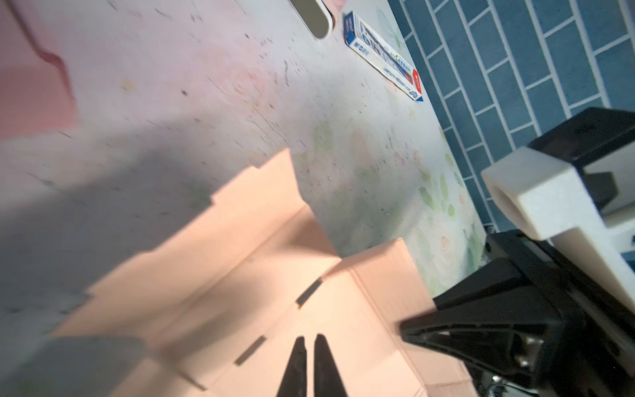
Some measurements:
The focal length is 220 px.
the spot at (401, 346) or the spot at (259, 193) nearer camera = The spot at (259, 193)
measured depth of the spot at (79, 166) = 123 mm
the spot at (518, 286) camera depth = 134 mm
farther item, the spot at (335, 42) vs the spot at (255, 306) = The spot at (335, 42)
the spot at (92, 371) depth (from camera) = 110 mm
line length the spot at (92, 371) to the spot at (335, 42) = 383 mm
